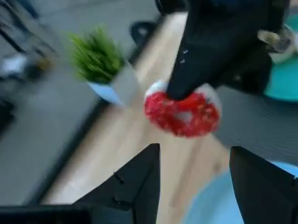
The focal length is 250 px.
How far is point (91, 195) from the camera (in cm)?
6.4
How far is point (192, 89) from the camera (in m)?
0.149
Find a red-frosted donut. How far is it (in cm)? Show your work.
Location: (181, 112)
Edges: (143, 107), (220, 112)
Apparent span = sqrt((220 - 143)^2 + (112 - 107)^2) = 77 px
Physical span: about 4.8 cm
Distance = focal length * physical span / apparent span = 250 * 4.8 / 77 = 15.6 cm
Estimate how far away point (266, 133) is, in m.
0.380
